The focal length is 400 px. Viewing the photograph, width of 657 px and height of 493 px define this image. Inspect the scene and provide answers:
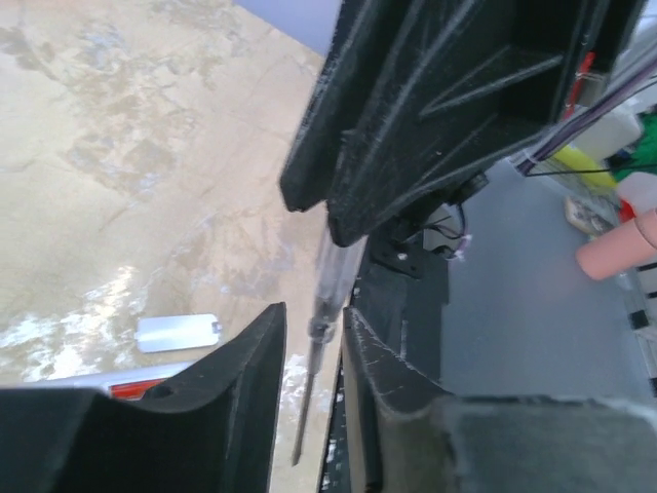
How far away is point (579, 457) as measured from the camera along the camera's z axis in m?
0.03

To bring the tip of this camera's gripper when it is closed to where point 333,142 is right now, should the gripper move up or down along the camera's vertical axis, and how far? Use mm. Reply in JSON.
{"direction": "up", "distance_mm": 54}

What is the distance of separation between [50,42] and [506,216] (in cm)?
63.1

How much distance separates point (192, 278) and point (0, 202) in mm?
153

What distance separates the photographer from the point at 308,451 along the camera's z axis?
324 mm

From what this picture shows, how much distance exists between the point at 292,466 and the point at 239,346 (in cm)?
25.5

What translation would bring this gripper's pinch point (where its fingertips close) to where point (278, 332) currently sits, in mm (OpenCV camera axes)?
(-10, 3, -17)

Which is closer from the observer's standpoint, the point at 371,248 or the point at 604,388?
the point at 371,248

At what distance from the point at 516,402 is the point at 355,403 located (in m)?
0.06

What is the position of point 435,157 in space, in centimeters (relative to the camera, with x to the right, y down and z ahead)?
(2.9, -2.7, 11.6)

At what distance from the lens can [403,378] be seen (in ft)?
0.27

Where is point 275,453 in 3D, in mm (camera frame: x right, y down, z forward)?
(-46, 159, 311)

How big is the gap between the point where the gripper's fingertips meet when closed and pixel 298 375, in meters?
0.22

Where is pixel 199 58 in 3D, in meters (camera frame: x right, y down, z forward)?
(-0.168, -0.238, 0.493)

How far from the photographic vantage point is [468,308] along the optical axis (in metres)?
0.49

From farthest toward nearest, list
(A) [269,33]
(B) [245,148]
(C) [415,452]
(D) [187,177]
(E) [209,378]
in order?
(A) [269,33] > (B) [245,148] > (D) [187,177] > (E) [209,378] > (C) [415,452]

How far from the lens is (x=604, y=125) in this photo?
2.701 ft

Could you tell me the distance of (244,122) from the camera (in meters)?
0.48

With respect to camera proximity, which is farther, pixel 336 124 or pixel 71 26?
pixel 71 26

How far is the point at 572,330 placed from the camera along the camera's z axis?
0.57 metres

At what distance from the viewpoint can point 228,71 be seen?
0.51 m

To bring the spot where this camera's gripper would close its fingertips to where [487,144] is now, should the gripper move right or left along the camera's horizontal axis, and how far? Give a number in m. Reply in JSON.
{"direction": "right", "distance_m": 0.055}

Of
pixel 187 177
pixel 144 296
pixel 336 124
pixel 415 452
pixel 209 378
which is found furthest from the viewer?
pixel 187 177

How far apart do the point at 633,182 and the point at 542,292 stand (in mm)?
542

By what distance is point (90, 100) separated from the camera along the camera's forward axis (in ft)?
1.27

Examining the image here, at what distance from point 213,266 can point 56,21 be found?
31.6cm

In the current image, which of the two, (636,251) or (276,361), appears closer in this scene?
(276,361)
